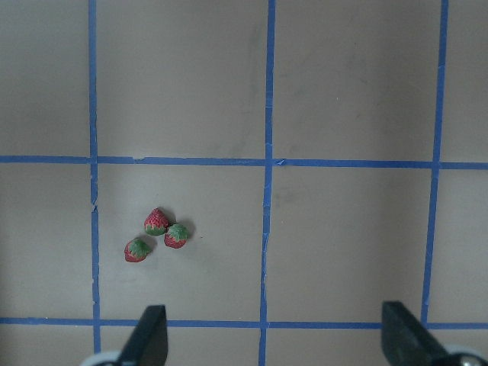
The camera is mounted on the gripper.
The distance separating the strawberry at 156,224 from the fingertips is 34.0 centimeters.
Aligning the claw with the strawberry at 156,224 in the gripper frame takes 13.4 centimeters left and 2.9 centimeters down.
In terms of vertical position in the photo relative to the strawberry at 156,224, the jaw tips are further down.
